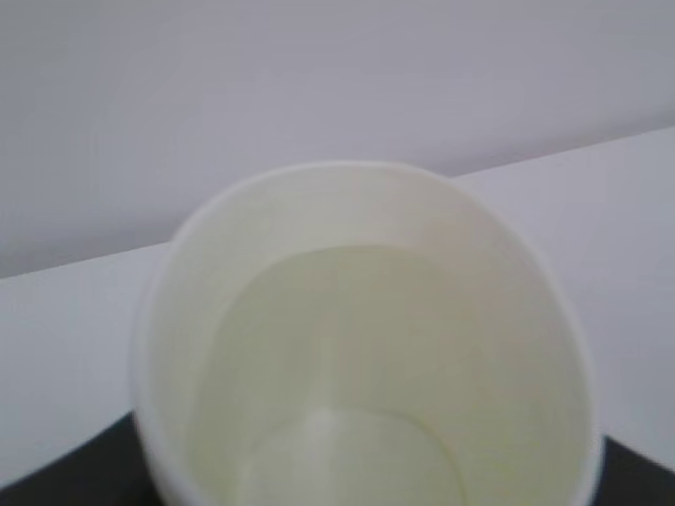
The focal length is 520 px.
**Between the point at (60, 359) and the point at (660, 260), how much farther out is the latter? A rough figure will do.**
71mm

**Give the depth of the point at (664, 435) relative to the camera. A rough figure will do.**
211mm

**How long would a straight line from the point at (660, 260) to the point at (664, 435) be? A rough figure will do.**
136mm

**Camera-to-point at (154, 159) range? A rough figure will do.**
325mm

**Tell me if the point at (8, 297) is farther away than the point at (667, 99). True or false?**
False

